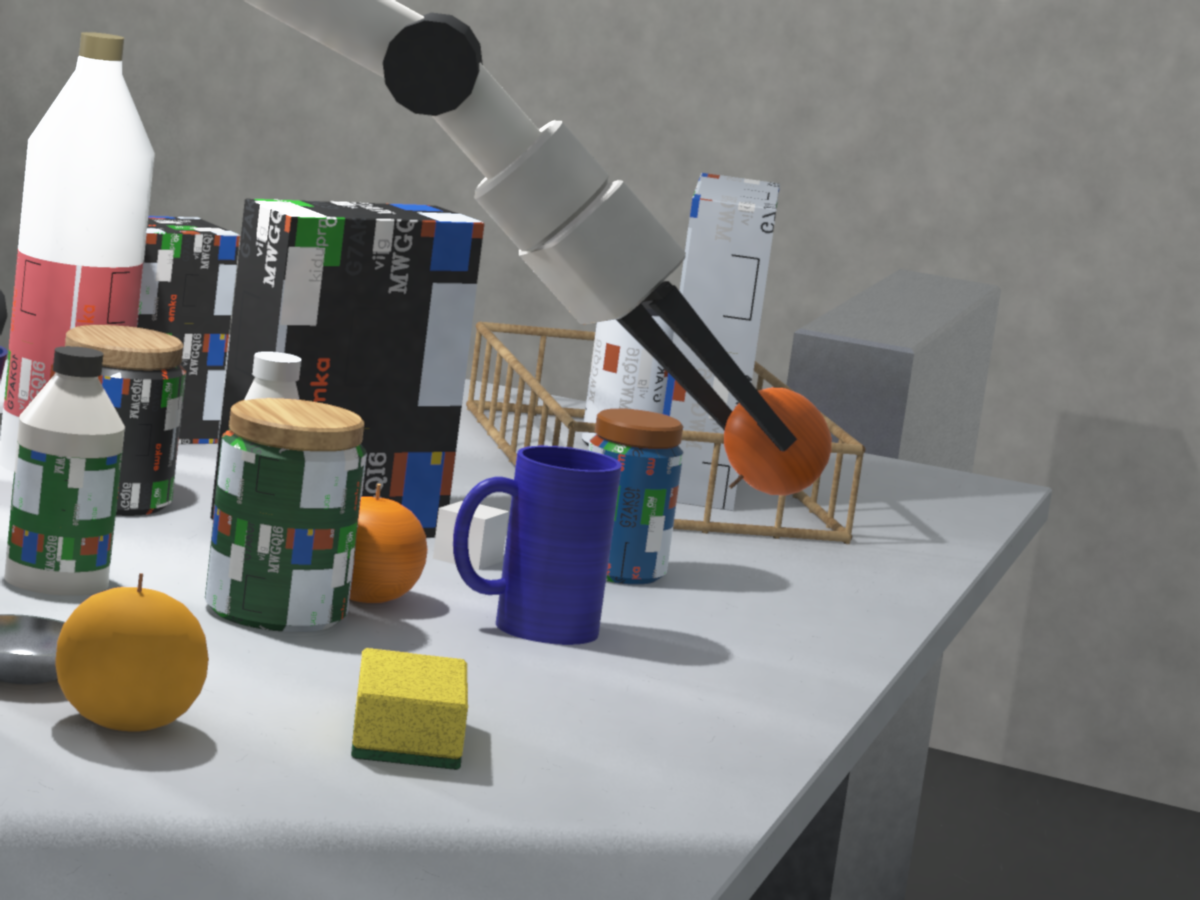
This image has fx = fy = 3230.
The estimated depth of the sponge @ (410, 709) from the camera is 1.7 metres.
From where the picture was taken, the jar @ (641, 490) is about 2.2 metres away.
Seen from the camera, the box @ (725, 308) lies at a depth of 2.4 metres.
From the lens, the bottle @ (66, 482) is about 2.0 metres away.
